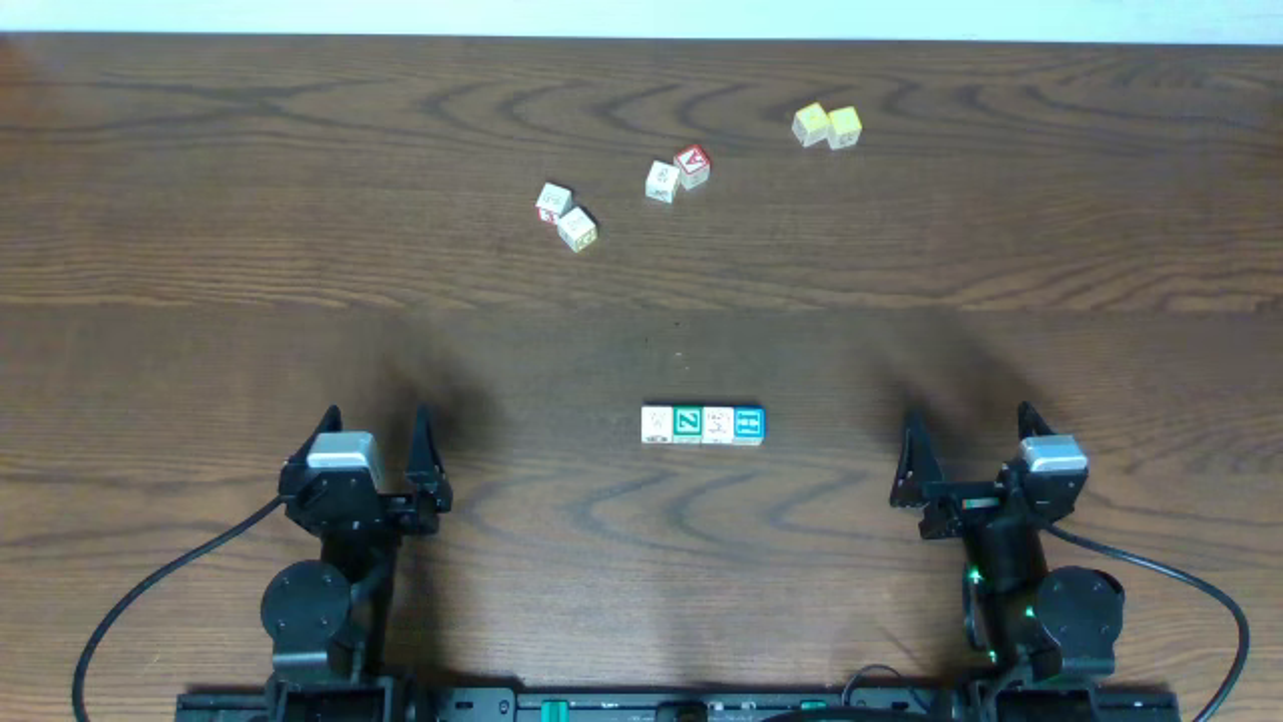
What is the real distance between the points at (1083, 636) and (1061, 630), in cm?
1.4
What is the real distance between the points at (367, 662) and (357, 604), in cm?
7.9
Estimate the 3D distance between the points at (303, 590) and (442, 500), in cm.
15.0
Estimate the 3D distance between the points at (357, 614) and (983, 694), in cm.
44.5
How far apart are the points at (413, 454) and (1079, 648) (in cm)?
48.5
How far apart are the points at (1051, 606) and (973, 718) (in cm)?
12.5
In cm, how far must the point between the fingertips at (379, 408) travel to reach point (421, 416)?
4.3
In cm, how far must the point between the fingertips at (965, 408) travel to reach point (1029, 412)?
5.1
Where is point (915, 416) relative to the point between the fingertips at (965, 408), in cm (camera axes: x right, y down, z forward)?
-4.7, 0.6, -1.9
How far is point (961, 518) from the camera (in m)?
0.690
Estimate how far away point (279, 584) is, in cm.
59.2
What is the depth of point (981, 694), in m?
0.666
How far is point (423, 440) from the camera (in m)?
0.719
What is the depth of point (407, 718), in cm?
69.1
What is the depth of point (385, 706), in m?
0.634
